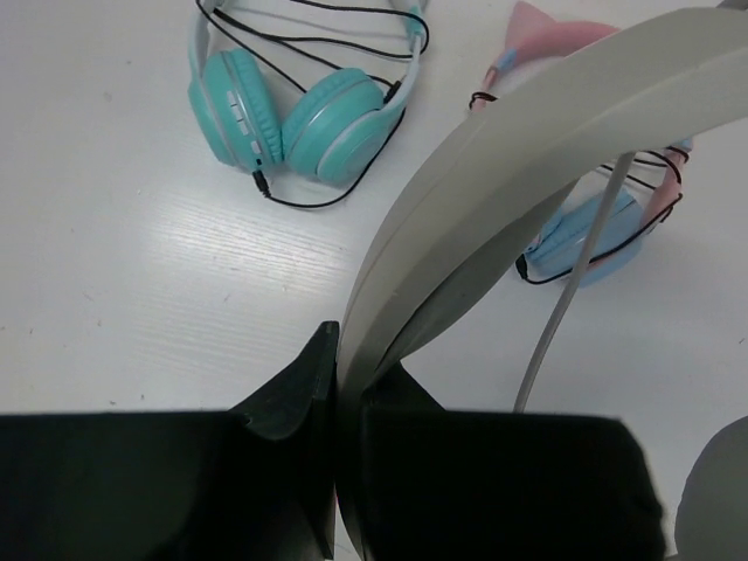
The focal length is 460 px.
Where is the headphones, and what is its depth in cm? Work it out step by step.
Pixel: (339, 125)
Opposite edges: (188, 89), (402, 111)
Span in pixels = sqrt((402 - 188)^2 + (111 - 89)^2) = 215 px
Physical span: about 15.5 cm
Depth = focal length * physical span / span in pixels = 460 * 15.5 / 215 = 33.2 cm
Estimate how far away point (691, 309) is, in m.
0.41
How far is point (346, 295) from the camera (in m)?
0.40
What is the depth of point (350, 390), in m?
0.09
